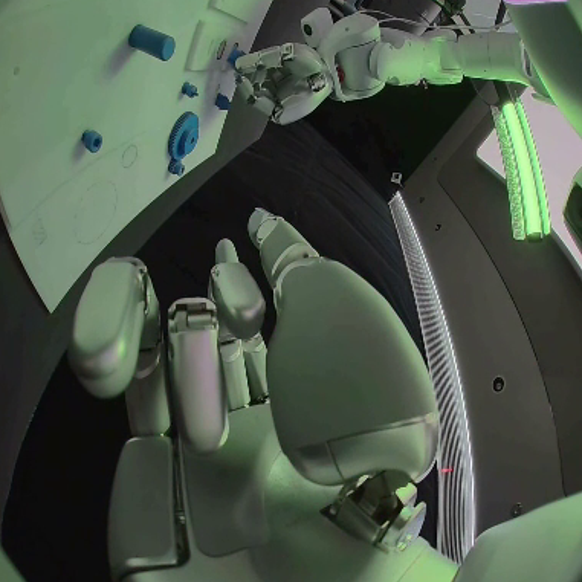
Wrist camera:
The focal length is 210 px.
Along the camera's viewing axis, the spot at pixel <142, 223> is 0.27 m out.
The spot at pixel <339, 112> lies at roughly 2.22 m from the camera.
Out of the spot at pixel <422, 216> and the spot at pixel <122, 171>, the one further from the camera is the spot at pixel <422, 216>.
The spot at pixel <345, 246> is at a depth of 1.34 m.
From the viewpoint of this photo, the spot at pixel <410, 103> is 2.00 m away.
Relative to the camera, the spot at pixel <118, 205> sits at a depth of 0.19 m.
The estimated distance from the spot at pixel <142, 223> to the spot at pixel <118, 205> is 0.09 m.
